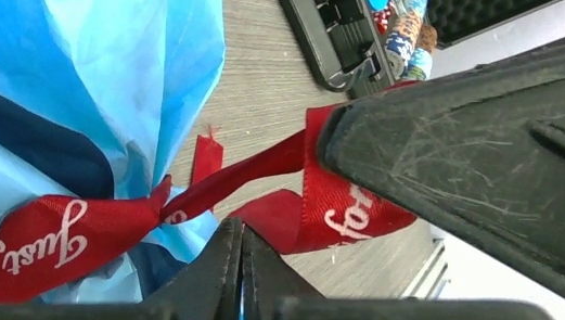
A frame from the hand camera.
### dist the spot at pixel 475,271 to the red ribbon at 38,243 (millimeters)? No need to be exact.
791

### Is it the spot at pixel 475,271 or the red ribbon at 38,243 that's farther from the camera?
spot at pixel 475,271

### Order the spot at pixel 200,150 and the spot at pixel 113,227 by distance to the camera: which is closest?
spot at pixel 113,227

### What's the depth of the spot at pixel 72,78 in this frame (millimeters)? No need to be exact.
126

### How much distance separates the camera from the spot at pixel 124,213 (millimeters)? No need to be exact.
119

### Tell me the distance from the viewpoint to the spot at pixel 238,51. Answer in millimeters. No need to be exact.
357

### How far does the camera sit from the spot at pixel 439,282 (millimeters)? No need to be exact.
752

